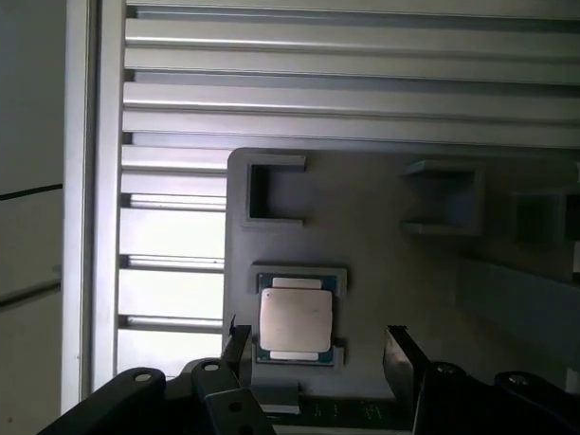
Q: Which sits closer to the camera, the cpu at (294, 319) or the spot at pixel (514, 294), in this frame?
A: spot at pixel (514, 294)
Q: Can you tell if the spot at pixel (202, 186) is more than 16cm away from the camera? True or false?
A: True
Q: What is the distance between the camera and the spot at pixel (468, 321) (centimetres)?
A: 23.2
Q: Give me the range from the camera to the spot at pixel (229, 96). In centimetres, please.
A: 23.7
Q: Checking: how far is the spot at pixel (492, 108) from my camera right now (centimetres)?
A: 23.5
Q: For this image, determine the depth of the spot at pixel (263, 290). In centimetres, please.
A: 21.9
